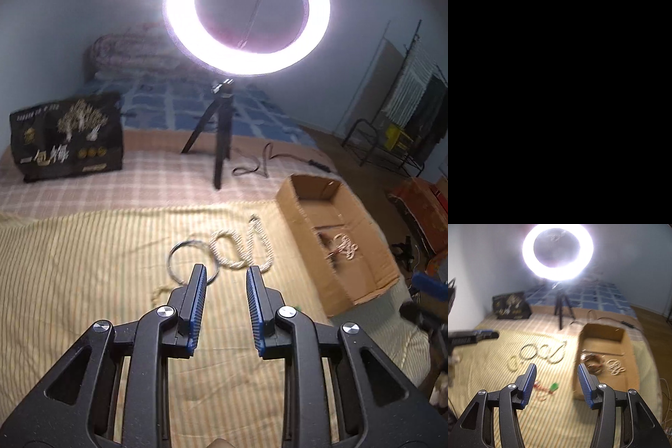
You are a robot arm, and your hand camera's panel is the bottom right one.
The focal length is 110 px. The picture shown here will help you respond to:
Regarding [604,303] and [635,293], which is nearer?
[604,303]

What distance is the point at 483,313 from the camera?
588 millimetres

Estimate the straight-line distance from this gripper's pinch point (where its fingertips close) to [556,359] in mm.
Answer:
216

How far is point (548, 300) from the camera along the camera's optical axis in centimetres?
73.7

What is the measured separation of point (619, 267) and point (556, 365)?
1625 mm

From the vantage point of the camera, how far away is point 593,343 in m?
0.38

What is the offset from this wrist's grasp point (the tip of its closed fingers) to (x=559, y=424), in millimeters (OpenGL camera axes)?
(3, -172, -61)

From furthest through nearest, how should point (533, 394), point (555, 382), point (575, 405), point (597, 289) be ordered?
point (597, 289) → point (555, 382) → point (533, 394) → point (575, 405)

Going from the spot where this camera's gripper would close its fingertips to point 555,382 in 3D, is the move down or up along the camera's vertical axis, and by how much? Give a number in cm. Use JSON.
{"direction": "down", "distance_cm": 9.1}

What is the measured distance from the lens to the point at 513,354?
0.37m

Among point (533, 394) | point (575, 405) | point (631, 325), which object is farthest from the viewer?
point (631, 325)

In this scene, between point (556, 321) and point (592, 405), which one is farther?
point (556, 321)

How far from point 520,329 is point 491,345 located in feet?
0.52

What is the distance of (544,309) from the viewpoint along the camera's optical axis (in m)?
0.62

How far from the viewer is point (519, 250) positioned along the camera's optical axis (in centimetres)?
74.3

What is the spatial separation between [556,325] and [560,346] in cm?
13.9

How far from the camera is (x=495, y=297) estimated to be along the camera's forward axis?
505 mm

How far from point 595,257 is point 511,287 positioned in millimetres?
1209

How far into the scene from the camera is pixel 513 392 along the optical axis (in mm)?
68

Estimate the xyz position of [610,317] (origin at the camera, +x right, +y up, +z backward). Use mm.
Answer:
(273, 98, -523)

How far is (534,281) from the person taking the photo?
3.743 feet

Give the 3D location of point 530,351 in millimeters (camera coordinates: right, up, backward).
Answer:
(-105, -55, -372)

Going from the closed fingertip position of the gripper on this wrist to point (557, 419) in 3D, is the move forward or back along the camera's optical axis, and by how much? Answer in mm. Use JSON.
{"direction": "forward", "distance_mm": 70}

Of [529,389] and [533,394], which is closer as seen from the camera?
[529,389]

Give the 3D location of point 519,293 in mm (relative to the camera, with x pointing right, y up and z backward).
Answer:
(-203, 217, -477)

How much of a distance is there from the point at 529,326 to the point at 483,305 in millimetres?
424
